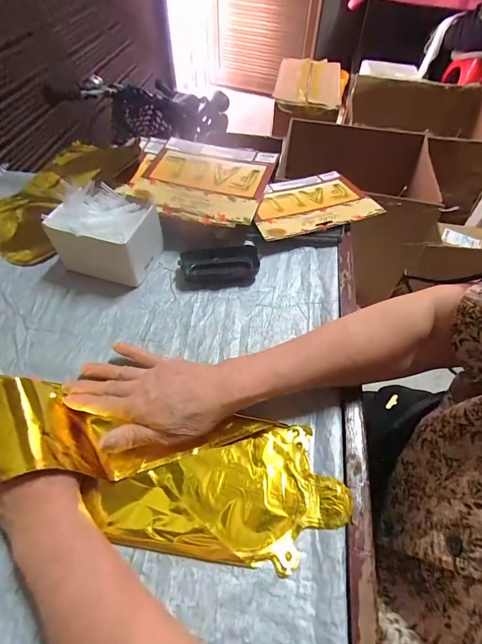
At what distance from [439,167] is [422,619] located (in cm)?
126.0

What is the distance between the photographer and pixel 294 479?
12.31 inches

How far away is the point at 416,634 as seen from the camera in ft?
0.773

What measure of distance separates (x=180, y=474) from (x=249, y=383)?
112mm

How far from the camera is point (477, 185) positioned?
1149 mm

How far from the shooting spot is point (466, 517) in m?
0.225

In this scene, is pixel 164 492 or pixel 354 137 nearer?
pixel 164 492

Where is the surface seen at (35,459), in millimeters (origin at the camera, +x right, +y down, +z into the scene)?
(-173, 116, 277)

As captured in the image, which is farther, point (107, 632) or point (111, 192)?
point (111, 192)

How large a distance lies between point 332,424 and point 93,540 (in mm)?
230

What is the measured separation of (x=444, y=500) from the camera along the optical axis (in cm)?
24.9

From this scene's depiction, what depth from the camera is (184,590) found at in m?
0.267

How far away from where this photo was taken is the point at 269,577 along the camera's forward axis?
270 mm

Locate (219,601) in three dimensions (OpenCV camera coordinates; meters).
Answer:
(-0.017, 0.223, 0.262)

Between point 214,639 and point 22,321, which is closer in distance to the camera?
point 214,639

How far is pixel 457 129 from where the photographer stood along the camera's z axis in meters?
1.523

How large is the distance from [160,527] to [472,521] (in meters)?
0.240

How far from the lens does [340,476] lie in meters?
0.306

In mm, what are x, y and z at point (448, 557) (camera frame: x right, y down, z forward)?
(144, 164, 229)

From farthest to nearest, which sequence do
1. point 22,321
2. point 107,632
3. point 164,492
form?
point 22,321 → point 164,492 → point 107,632

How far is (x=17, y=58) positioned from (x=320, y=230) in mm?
1180

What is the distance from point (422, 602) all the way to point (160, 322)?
0.370 m

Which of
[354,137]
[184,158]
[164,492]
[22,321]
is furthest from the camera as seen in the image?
[354,137]
